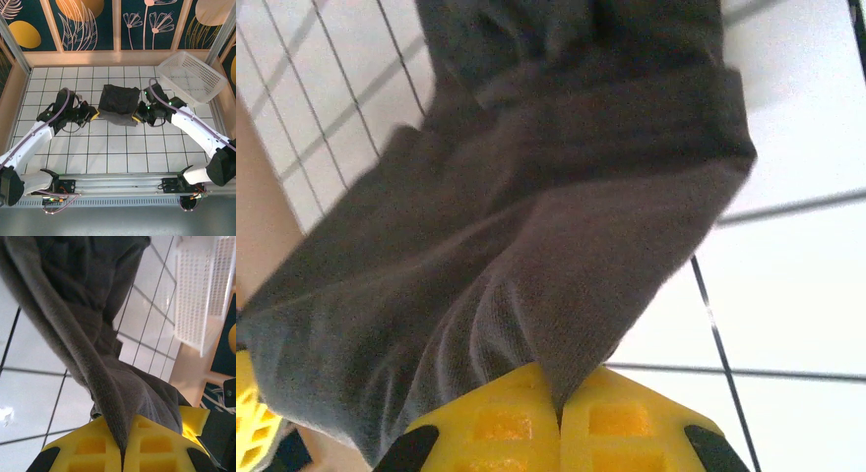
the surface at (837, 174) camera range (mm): 185
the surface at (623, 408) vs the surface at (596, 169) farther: surface at (596, 169)
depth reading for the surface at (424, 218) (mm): 238
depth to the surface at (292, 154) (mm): 547
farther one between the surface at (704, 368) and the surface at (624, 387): surface at (704, 368)
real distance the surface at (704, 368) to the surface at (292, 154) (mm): 588
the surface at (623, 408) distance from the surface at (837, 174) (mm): 180
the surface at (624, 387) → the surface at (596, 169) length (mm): 148
